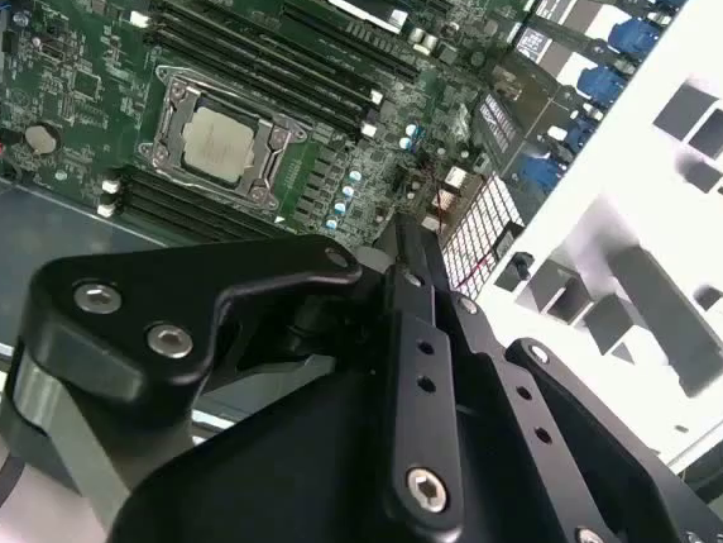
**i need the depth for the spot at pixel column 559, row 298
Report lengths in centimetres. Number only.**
39

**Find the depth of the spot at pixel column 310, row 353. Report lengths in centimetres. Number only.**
11

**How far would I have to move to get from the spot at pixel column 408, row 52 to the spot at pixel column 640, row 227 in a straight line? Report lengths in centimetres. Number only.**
22

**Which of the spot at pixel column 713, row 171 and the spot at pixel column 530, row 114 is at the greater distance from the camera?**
spot at pixel column 713, row 171

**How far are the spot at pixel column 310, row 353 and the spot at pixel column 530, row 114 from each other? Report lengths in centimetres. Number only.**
17

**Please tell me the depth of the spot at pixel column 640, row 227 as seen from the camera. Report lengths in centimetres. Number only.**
37

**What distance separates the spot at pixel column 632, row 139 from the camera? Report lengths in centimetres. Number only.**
18

